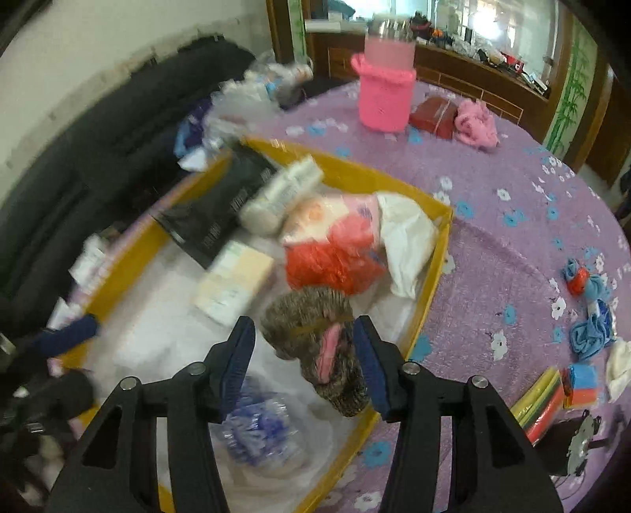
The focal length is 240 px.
- Estimate how far from the lens pixel (232, 183) is. Roughly is fine.
- 0.22 meters.
- What distance is pixel (232, 243) from the camera at? Roughly is fine.
- 0.20 meters.
- camera to pixel (146, 208) distance pls
Roughly is fine.
- 0.77 meters.
- What depth would a depth sensor at the camera report for pixel (239, 228)? Roughly is fine.
- 0.22 meters.
- Which one's nearer, pixel (453, 302) or pixel (331, 434)?
- Pixel (331, 434).
- How far away does pixel (207, 328) sit from the point where this was shot? Roughly is fine.
- 0.18 meters.
- what is distance between pixel (239, 228) and pixel (146, 208)
Roughly is fine.
- 0.79 meters.
- Pixel (331, 434) to pixel (453, 302), how far? Roughly is fine.
- 0.14 meters.
